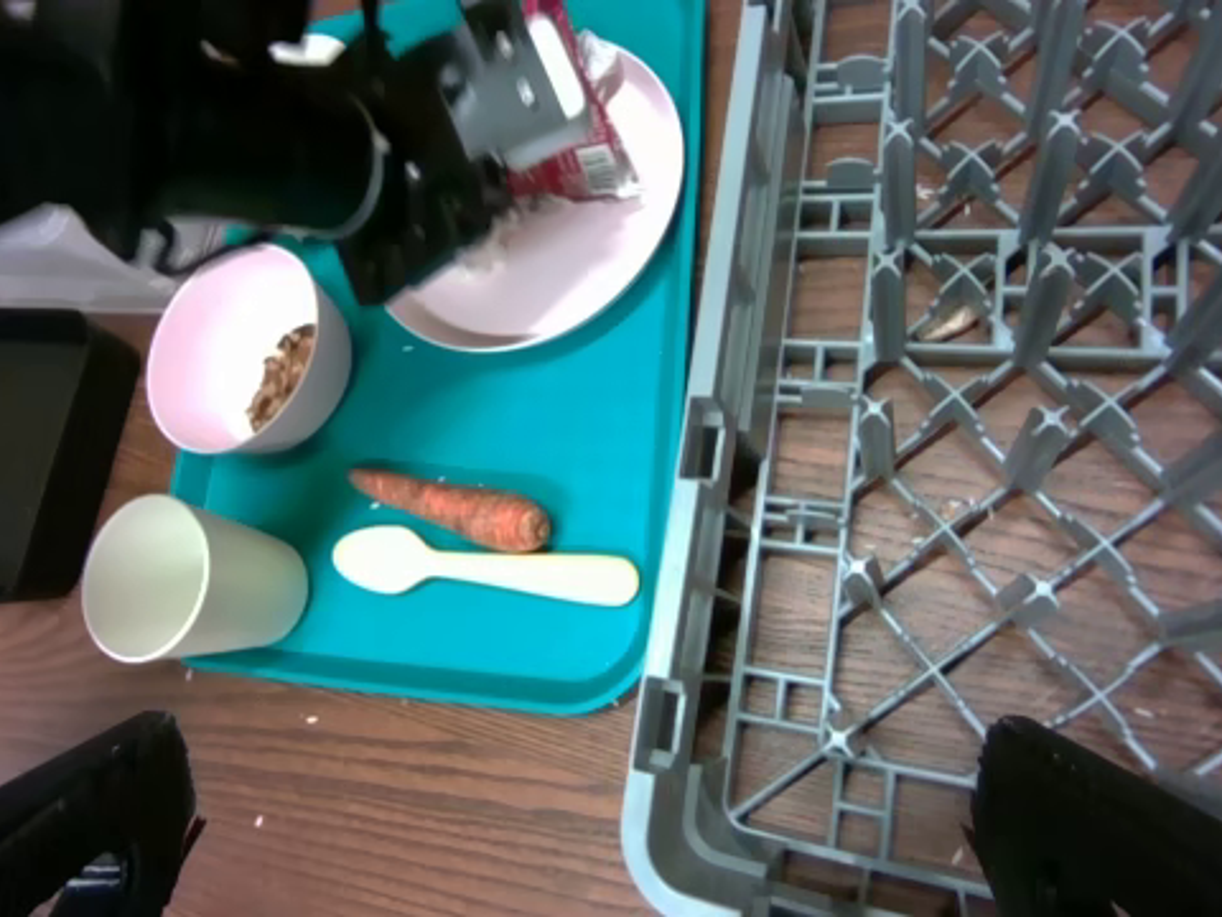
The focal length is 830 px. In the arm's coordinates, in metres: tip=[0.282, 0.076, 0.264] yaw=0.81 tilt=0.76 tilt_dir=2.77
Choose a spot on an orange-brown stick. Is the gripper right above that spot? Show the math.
Orange-brown stick: at (495, 518)
Where the gripper would land: (802, 703)
Offset right in the picture ≈ -0.132 m
Offset up in the picture ≈ 0.081 m
Picture right, in the arm's axes = (cos(yaw), sin(yaw)) = (cos(0.81), sin(0.81)) = (0.689, 0.724)
Picture up, in the arm's axes = (-sin(yaw), cos(yaw)) = (-0.724, 0.689)
Move = offset right · picture right + offset up · picture up = -0.132 · (0.689, 0.724) + 0.081 · (-0.724, 0.689) = (-0.150, -0.040) m
Target = tip + move = (0.282, 0.076) + (-0.150, -0.040) = (0.132, 0.036) m
Distance to move = √((-0.150)² + (-0.040)²) = 0.155 m
Lined up (within 0.02 m)? 0.155 ≥ 0.02, so no
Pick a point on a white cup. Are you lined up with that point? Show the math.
White cup: at (194, 582)
Where the gripper would land: (802, 703)
Offset right in the picture ≈ -0.277 m
Offset up in the picture ≈ 0.052 m
Picture right, in the arm's axes = (cos(yaw), sin(yaw)) = (cos(0.81), sin(0.81)) = (0.689, 0.724)
Picture up, in the arm's axes = (-sin(yaw), cos(yaw)) = (-0.724, 0.689)
Move = offset right · picture right + offset up · picture up = -0.277 · (0.689, 0.724) + 0.052 · (-0.724, 0.689) = (-0.229, -0.165) m
Target = tip + move = (0.282, 0.076) + (-0.229, -0.165) = (0.053, -0.089) m
Distance to move = √((-0.229)² + (-0.165)²) = 0.282 m
Lined up (within 0.02 m)? 0.282 ≥ 0.02, so no
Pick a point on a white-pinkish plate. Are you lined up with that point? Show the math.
White-pinkish plate: at (495, 306)
Where the gripper would land: (802, 703)
Offset right in the picture ≈ -0.147 m
Offset up in the picture ≈ 0.200 m
Picture right, in the arm's axes = (cos(yaw), sin(yaw)) = (cos(0.81), sin(0.81)) = (0.689, 0.724)
Picture up, in the arm's axes = (-sin(yaw), cos(yaw)) = (-0.724, 0.689)
Move = offset right · picture right + offset up · picture up = -0.147 · (0.689, 0.724) + 0.200 · (-0.724, 0.689) = (-0.246, 0.031) m
Target = tip + move = (0.282, 0.076) + (-0.246, 0.031) = (0.036, 0.107) m
Distance to move = √((-0.246)² + 0.031²) = 0.248 m
Lined up (within 0.02 m)? 0.248 ≥ 0.02, so no
